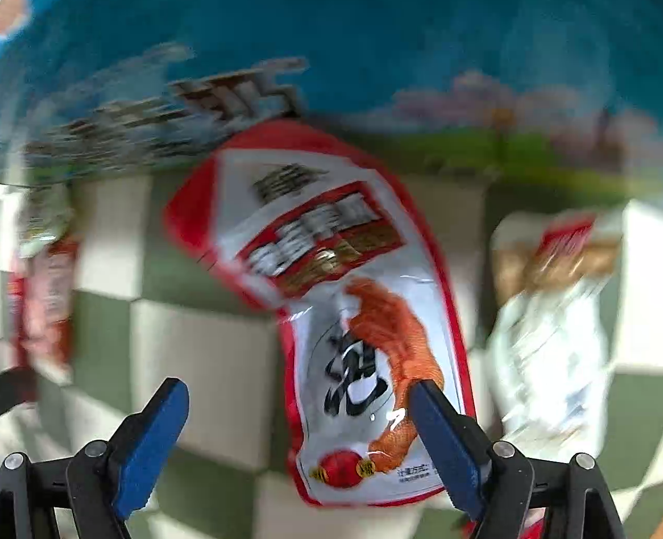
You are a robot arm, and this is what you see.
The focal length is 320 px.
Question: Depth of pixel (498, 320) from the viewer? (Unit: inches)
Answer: 4.1 in

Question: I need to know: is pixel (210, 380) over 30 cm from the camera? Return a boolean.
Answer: false

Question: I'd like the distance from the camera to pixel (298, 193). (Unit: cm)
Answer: 9.9 cm

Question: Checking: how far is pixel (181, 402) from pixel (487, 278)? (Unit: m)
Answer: 0.117 m

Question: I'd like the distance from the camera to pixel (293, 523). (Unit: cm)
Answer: 11.7 cm

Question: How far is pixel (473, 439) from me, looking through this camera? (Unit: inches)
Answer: 2.8 in

